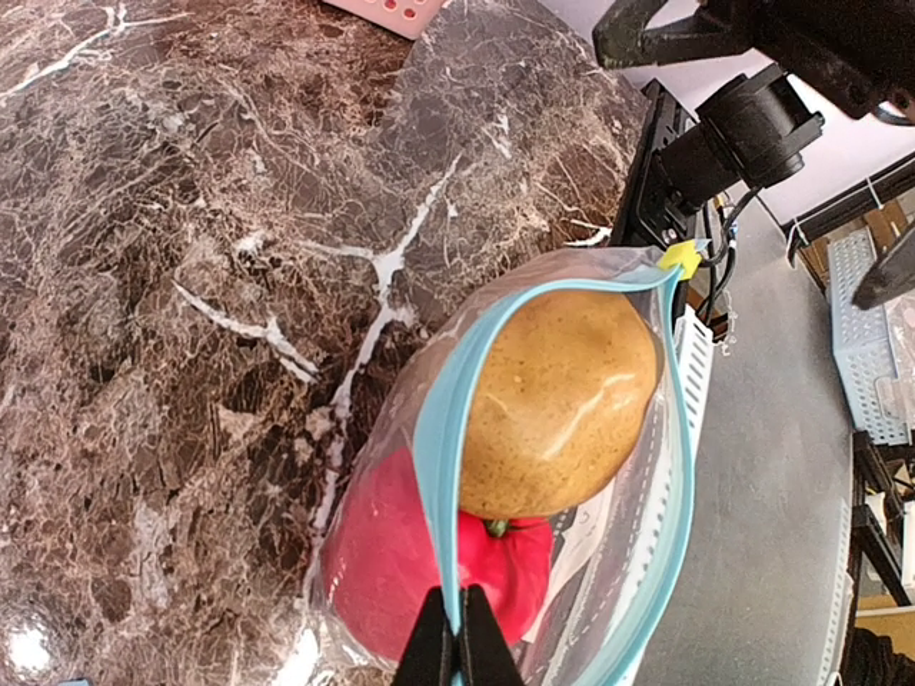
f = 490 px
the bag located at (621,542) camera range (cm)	24
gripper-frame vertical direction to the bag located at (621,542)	down
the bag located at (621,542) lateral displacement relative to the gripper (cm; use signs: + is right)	9
